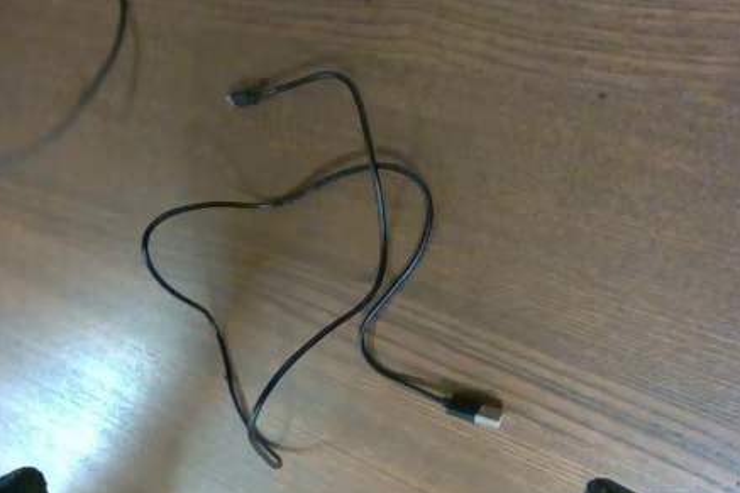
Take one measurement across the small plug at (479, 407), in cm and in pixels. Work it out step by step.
True size ≈ 3.1 cm
Endpoints: (447, 397), (502, 415)
Size in pixels = √((502 − 447)² + (415 − 397)²) = 58 px
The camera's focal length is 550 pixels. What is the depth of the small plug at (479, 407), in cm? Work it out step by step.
Depth = focal length × true size / size in pixels = 550 × 3.1 / 58 = 29.4 cm
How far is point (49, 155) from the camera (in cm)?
43.7
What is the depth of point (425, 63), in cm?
29.7
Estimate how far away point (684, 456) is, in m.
0.262
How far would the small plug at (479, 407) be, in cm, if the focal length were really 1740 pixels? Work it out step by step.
Depth = focal length × true size / size in pixels = 1740 × 3.1 / 58 = 93.0 cm
